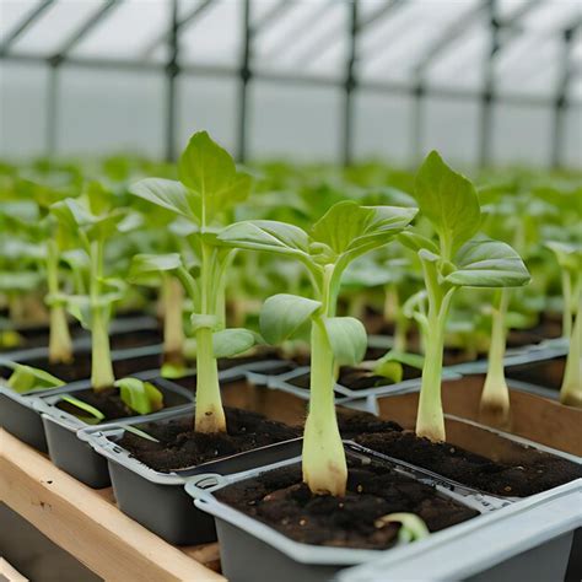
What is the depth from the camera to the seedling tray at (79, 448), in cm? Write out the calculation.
Edge pixels: (35, 403), (192, 403)
Physical size across the line of sight: about 7.0 cm
Apparent size = 192 - 35 = 157 px
Focal length: about 990 px
Depth = focal length * physical size / apparent size = 990 * 7.0 / 157 = 44.1 cm
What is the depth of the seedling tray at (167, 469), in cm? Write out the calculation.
Edge pixels: (110, 483), (301, 446)
Physical size across the line of sight: about 7.5 cm
Apparent size = sqrt((301 - 110)^2 + (483 - 446)^2) = 195 px
Depth = focal length * physical size / apparent size = 990 * 7.5 / 195 = 38.1 cm
